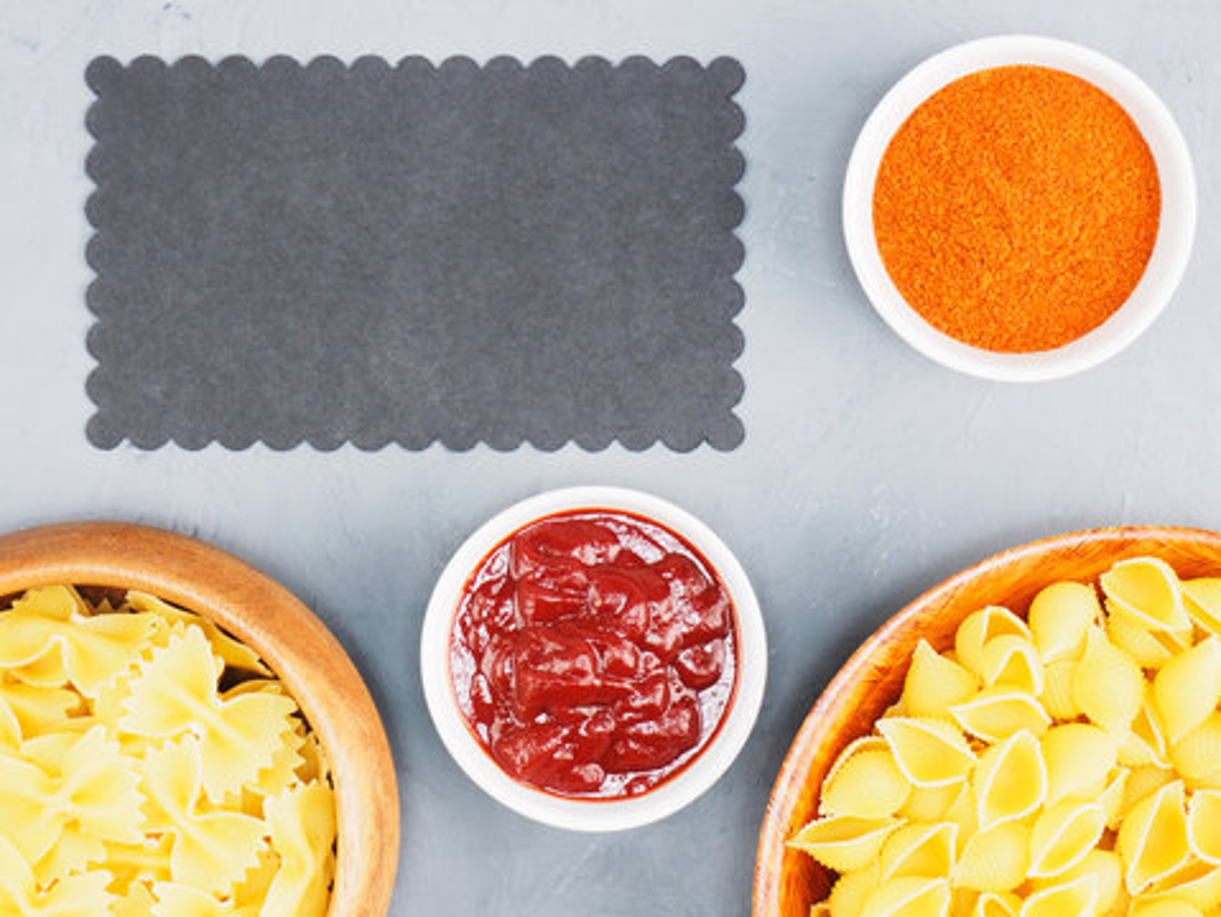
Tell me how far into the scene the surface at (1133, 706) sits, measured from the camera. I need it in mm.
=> 437 millimetres
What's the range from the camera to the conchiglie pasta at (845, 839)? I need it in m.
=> 0.441 metres
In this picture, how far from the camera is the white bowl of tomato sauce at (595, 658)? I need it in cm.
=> 44.2 centimetres
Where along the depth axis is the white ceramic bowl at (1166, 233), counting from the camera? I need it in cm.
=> 46.0 centimetres
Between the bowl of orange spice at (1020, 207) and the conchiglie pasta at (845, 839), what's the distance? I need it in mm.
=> 155 millimetres
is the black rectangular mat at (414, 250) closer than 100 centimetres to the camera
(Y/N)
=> Y
